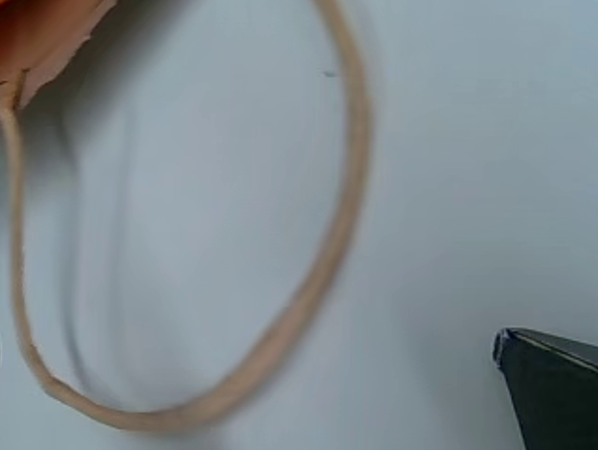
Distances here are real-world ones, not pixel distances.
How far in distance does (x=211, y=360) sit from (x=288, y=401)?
2.0 cm

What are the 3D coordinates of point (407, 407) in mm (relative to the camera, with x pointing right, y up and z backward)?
(17, -28, -117)

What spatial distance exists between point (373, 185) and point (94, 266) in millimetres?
78

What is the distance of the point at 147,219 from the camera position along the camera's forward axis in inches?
6.49

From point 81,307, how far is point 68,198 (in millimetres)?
31

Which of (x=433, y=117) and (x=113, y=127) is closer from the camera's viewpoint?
(x=433, y=117)

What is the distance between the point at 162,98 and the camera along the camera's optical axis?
0.557ft

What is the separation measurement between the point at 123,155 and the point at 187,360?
5.5 centimetres

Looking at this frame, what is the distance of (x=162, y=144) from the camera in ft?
0.548

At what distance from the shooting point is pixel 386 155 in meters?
0.127

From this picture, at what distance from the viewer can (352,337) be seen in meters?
0.126

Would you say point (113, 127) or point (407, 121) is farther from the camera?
point (113, 127)

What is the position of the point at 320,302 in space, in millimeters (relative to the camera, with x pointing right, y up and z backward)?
(4, -13, -130)

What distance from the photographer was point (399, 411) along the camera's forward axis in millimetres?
118

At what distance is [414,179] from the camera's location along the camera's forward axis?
0.406 feet

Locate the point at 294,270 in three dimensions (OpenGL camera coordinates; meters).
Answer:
(-0.001, -0.008, -0.135)

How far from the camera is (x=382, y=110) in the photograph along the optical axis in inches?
5.10

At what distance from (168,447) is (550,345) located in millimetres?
82

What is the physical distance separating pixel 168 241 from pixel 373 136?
0.053 meters

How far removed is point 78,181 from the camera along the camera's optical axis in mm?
186
